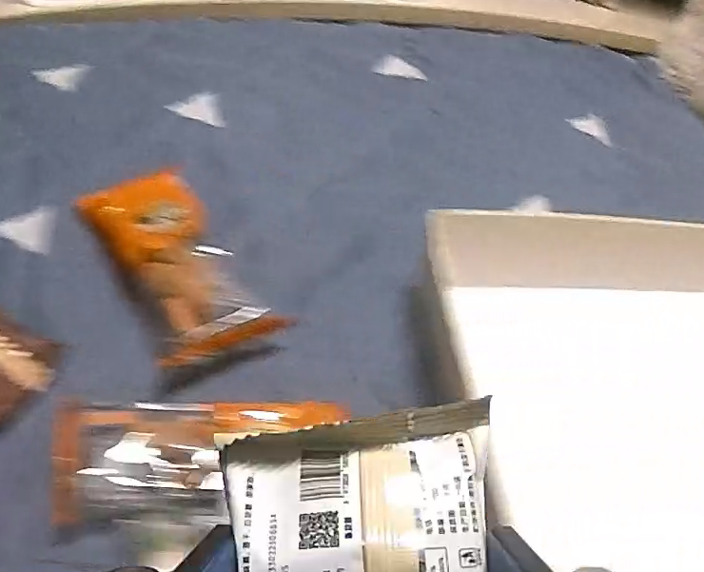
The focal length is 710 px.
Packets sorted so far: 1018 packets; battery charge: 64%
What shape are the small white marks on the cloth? Roughly triangular
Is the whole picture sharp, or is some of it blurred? Some of it is blurred, especially the things on the left, as if the camera was moving.
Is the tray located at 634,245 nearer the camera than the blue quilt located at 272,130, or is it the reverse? the tray
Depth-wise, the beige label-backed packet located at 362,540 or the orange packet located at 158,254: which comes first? the beige label-backed packet
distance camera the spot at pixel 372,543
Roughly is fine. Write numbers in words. thirteen centimetres
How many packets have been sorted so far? So far, 1018 packets have been sorted.
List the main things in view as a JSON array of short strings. ["blue cloth with white marks", "white box", "packet with printed labels and a barcode", "orange and clear packet", "orange and clear packet", "brown packet", "dark gripper tips"]
